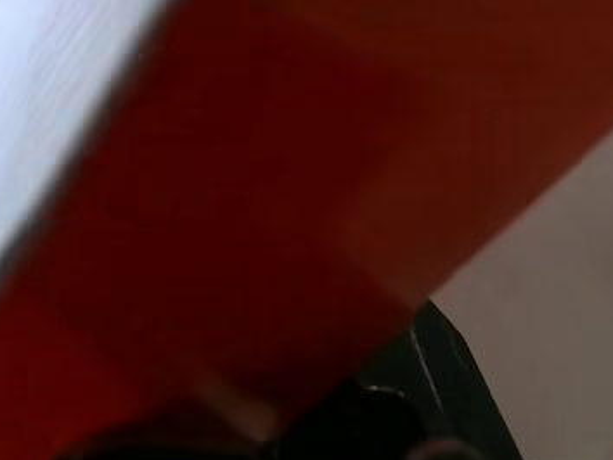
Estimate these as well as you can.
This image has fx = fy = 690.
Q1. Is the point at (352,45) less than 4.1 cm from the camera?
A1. No.

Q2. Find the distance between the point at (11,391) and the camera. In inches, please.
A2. Approximately 2.6 in.

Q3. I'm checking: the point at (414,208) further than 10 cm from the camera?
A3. No.

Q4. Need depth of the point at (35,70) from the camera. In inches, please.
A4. Approximately 3.7 in.

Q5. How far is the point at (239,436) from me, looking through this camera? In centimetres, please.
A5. Approximately 7.3 cm.

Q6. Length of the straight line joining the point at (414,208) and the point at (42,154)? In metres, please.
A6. Approximately 0.035 m.

